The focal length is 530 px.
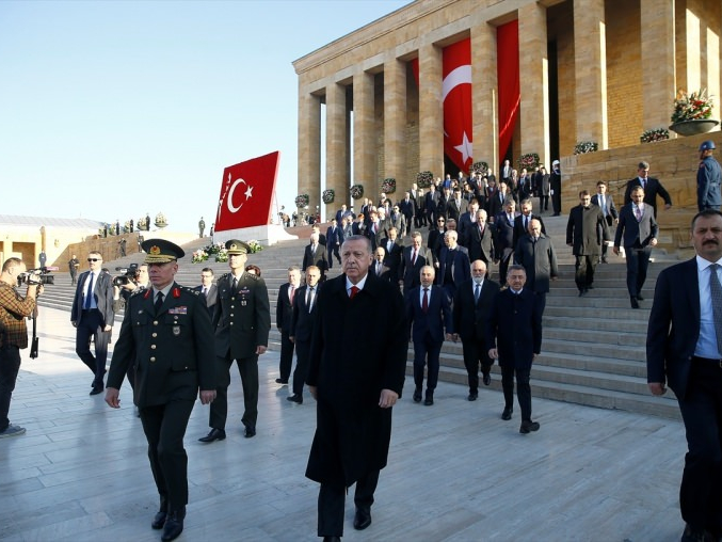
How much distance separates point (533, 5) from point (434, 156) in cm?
753

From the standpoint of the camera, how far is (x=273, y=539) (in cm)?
307

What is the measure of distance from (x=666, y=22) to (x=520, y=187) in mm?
8250

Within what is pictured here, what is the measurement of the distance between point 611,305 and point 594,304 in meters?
0.26

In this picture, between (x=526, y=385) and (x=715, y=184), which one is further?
(x=715, y=184)

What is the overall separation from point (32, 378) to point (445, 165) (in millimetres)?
24095

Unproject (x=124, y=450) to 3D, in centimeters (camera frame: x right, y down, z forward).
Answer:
(-210, 159, 474)

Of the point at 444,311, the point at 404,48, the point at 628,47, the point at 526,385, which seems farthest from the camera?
the point at 404,48

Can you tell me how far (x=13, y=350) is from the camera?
17.2ft

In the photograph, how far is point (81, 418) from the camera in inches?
232

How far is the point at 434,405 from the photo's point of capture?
631cm

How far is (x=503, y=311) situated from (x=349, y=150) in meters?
28.7

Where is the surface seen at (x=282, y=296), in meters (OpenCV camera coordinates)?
(-1.12, 0.36, 7.57)

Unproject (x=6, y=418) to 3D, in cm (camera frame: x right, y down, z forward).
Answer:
(-344, 144, 522)

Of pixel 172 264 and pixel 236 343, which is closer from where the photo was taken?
pixel 172 264

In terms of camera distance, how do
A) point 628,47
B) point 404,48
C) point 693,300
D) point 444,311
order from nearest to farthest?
point 693,300, point 444,311, point 628,47, point 404,48

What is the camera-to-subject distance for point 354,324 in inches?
118

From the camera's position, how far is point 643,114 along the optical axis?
19220 millimetres

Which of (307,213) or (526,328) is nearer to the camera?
(526,328)

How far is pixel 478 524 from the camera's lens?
3.24m

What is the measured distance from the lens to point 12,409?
6.34 meters

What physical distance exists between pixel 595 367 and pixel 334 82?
27.3m

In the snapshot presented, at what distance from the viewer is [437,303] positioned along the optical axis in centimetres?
674
